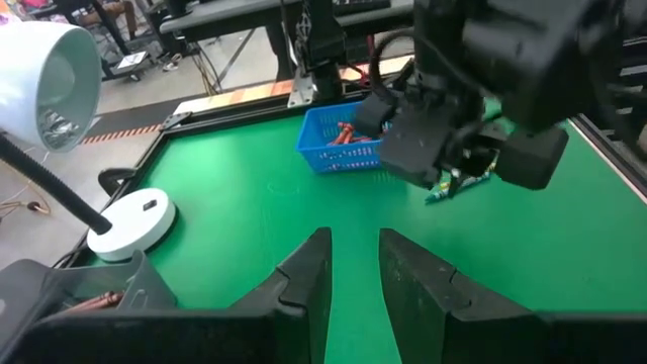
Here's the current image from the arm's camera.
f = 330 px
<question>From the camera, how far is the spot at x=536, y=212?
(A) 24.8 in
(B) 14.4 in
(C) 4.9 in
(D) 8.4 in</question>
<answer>B</answer>
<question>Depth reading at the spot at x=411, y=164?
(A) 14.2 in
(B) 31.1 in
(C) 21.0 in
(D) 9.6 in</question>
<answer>D</answer>
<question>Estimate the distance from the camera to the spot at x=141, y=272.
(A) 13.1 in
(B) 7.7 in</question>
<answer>A</answer>
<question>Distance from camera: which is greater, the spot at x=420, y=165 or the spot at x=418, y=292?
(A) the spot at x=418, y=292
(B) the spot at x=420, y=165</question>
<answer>B</answer>
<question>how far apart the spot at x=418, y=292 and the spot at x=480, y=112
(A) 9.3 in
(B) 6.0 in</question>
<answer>A</answer>
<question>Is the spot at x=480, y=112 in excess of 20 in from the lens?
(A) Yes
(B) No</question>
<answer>B</answer>
